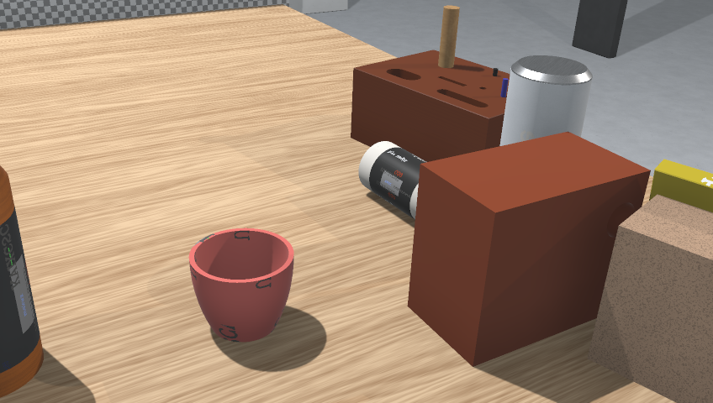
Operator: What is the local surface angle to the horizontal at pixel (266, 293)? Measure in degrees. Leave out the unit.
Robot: 86
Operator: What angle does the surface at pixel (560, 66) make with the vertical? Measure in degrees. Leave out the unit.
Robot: 90
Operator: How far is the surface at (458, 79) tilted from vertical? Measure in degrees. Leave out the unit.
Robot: 88
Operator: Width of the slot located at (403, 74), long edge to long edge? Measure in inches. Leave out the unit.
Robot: 0.8
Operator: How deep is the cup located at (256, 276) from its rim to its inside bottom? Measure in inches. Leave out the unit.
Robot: 1.6
